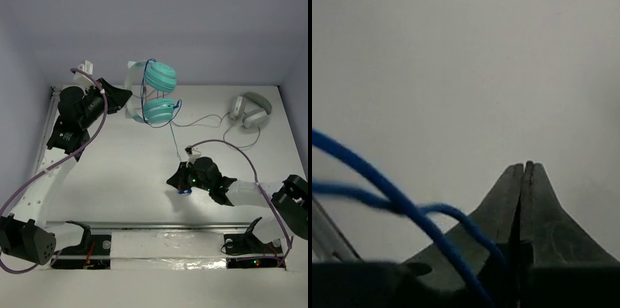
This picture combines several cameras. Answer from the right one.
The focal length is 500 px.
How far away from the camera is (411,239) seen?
10.82 inches

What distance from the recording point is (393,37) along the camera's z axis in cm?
28.2

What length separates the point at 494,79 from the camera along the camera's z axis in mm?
225

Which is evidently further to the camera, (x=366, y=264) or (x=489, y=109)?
(x=489, y=109)

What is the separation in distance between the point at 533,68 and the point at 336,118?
0.164 m

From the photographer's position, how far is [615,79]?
0.179 m

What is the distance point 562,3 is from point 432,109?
0.306ft

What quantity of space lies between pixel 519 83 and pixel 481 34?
34 mm

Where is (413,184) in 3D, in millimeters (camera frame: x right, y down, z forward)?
(-27, 16, 272)

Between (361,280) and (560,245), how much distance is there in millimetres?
56

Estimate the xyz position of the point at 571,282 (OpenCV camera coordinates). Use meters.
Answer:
(0.007, 0.008, 0.033)

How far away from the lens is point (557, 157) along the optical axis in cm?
20.1

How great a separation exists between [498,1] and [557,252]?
163 millimetres

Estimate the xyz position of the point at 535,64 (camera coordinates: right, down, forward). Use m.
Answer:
(0.030, -0.038, 0.207)

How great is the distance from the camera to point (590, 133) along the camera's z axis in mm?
188

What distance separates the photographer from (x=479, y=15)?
0.759 feet

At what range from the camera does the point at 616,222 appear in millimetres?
181

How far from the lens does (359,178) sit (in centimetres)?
31.3
